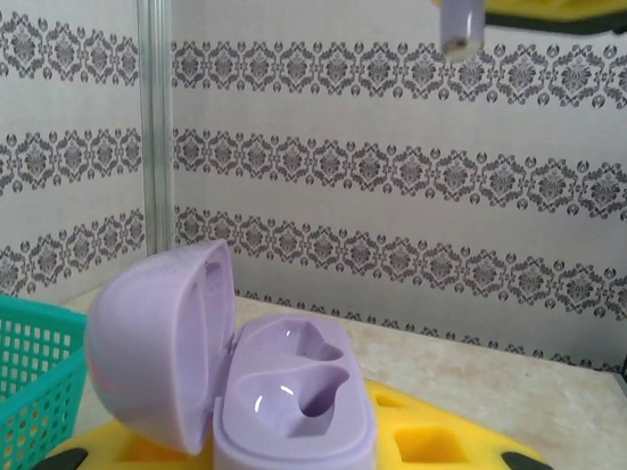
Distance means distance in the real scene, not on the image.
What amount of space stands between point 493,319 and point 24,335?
583mm

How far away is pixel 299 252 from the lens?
72.2 cm

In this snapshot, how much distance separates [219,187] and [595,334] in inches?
23.23

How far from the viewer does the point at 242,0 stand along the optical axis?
649 millimetres

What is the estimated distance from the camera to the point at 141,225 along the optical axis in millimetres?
756

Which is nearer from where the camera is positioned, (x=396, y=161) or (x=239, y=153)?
(x=396, y=161)

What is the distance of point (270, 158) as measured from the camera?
0.699m

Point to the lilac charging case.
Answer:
(291, 430)

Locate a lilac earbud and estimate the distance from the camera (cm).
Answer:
[462,11], 8.5 cm

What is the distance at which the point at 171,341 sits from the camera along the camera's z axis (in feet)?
0.176

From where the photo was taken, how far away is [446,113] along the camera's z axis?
0.607 meters

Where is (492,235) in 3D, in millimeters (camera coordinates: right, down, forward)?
(245, 0, 627)

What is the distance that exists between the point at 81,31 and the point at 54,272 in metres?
0.327

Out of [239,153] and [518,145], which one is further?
[239,153]

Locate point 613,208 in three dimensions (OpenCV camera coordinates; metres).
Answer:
(0.375, -0.033, 0.575)

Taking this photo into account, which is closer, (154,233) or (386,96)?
(386,96)

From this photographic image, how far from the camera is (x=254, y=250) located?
29.41 inches

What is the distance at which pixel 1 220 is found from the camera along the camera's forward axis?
0.509 metres

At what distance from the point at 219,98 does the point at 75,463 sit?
694mm
